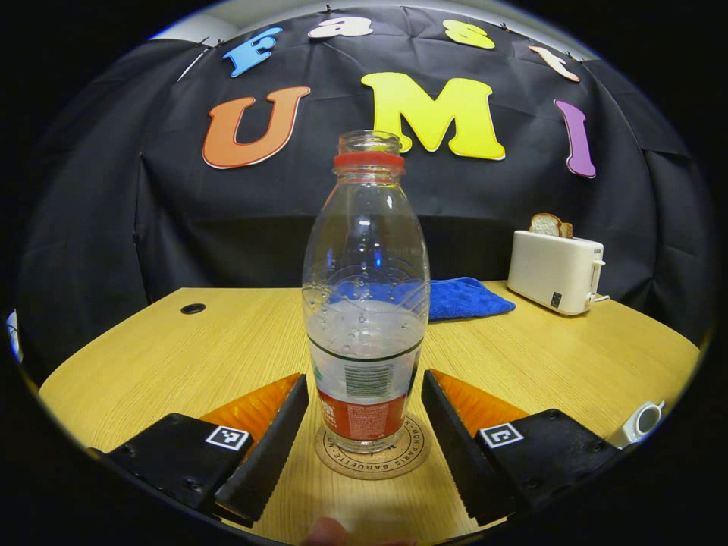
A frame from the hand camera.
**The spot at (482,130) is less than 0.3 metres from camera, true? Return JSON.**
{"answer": false}

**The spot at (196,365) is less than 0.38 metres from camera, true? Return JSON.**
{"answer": true}

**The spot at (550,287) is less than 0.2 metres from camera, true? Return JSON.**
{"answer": false}

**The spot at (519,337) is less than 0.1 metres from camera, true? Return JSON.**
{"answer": false}

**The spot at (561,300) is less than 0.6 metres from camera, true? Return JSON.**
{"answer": true}

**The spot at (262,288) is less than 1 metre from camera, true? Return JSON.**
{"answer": true}

